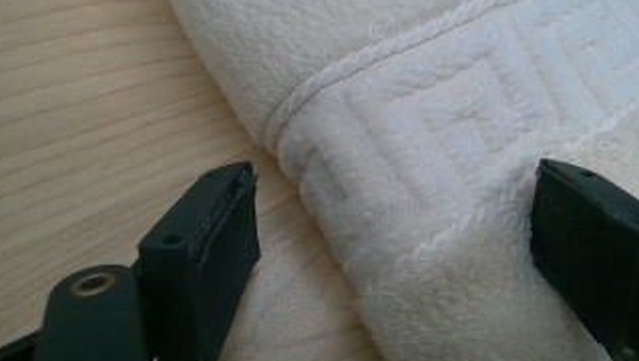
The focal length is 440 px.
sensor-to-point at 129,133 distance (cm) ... 12.3
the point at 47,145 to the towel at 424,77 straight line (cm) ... 9.8
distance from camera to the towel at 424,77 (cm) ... 8.5
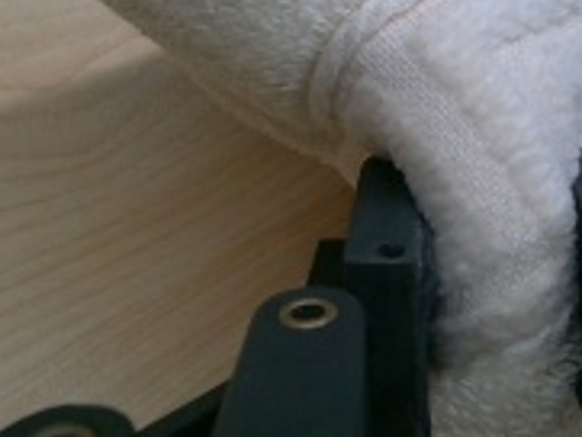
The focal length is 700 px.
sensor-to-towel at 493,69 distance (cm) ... 8.6
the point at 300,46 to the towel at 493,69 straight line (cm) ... 2.6
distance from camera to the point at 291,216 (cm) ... 21.0
